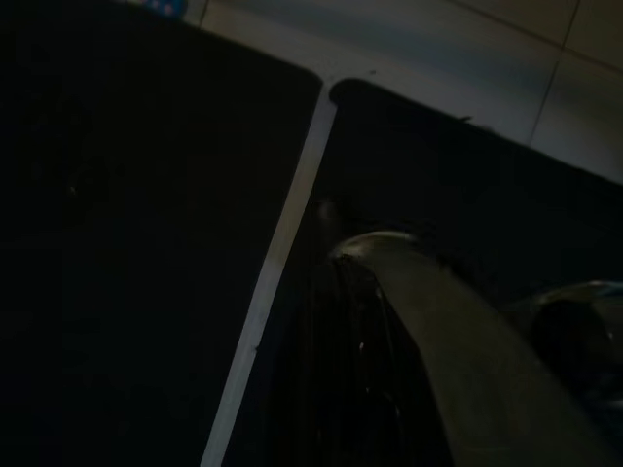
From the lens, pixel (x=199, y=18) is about 55 centimetres away.
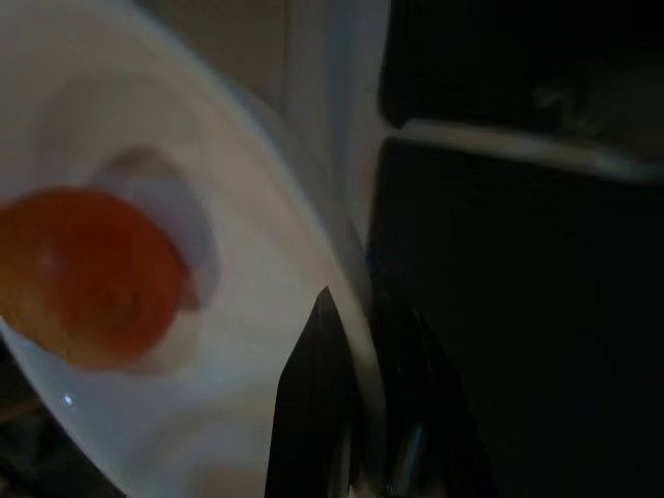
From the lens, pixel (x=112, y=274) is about 12 centimetres away.
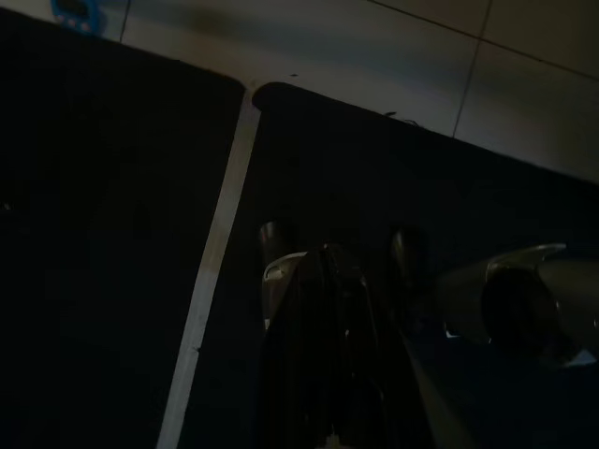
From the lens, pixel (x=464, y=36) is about 65 centimetres away.
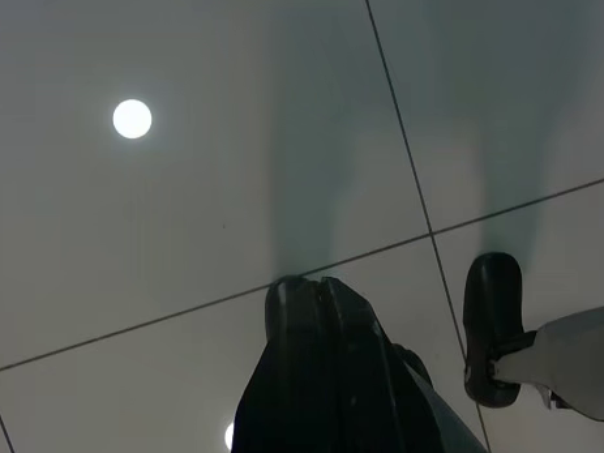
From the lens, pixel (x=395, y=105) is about 64 centimetres away.
